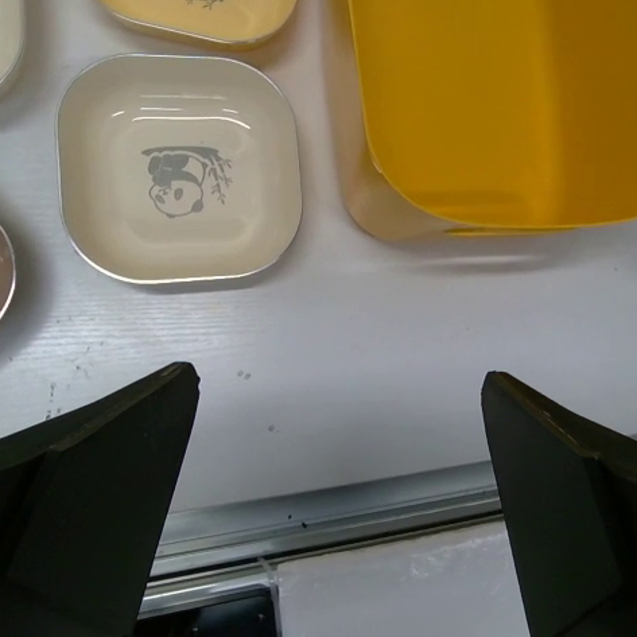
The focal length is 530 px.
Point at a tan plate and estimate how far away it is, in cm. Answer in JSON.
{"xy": [179, 182], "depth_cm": 35.6}
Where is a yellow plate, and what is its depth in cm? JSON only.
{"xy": [228, 18], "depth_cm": 37.1}
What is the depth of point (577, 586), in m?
0.09
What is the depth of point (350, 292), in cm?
37.9
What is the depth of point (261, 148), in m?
0.37
